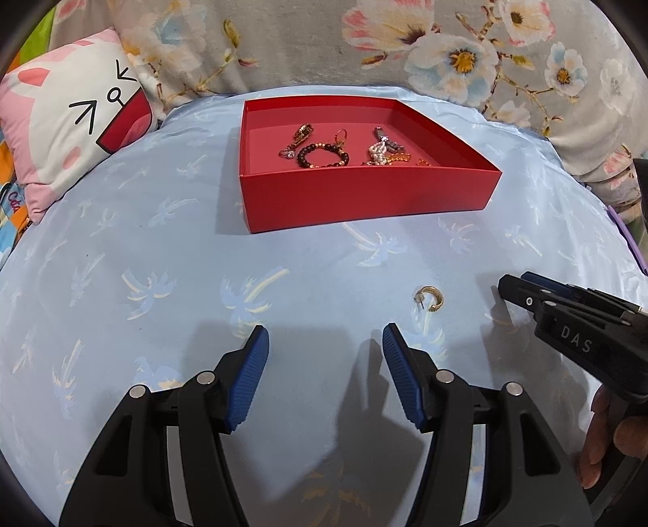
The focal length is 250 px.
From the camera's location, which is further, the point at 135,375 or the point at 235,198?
the point at 235,198

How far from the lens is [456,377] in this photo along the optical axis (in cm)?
7.1

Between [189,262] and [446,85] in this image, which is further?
[446,85]

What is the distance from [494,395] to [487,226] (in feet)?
0.648

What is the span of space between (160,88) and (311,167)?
1.592ft

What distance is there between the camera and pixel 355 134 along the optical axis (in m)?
0.321

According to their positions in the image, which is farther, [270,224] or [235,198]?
[235,198]

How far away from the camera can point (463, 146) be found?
0.760 ft

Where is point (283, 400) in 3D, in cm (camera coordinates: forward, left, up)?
(10.7, 2.0, -6.6)

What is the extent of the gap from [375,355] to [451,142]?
26.5cm

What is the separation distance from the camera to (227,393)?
70 mm

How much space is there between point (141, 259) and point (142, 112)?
44.3 cm

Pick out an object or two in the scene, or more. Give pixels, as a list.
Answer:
- dark bead bracelet (322,156)

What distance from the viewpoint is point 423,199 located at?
196 mm

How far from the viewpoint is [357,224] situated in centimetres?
19.3

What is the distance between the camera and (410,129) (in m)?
0.321

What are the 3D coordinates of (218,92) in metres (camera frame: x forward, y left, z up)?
(0.420, 0.233, 0.377)

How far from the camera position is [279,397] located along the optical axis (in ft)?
0.353
